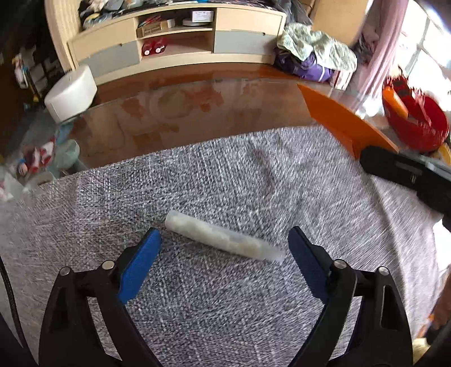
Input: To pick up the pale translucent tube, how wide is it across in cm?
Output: Around 1.6cm
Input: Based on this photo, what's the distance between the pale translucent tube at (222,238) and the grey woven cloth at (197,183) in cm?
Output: Around 4.7cm
